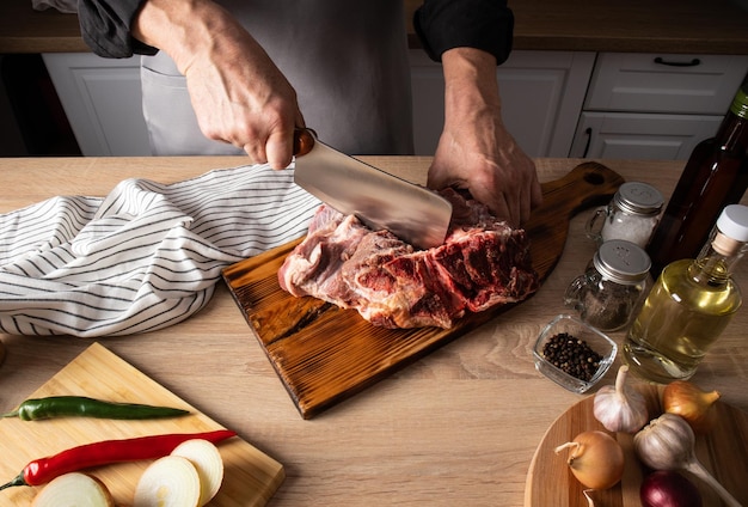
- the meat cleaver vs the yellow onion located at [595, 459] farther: meat cleaver
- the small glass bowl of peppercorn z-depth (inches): 27
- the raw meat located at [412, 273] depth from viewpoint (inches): 29
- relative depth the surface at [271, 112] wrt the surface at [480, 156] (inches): -5
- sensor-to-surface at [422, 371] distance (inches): 28
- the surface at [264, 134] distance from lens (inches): 28
